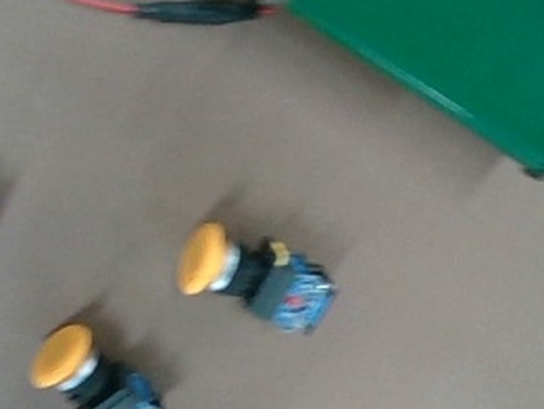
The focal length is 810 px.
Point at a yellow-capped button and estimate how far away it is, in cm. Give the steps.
Location: (65, 347)
Opposite edges: (33, 383), (86, 330)
Size in the image = √((86 - 33)² + (383 - 330)²) = 75 px
Real size ≈ 4.1 cm
Depth = focal length · real size / size in the image = 810 · 4.1 / 75 = 44.3 cm
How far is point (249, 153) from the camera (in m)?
0.424
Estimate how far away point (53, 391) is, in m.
0.476
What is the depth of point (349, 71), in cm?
41.0
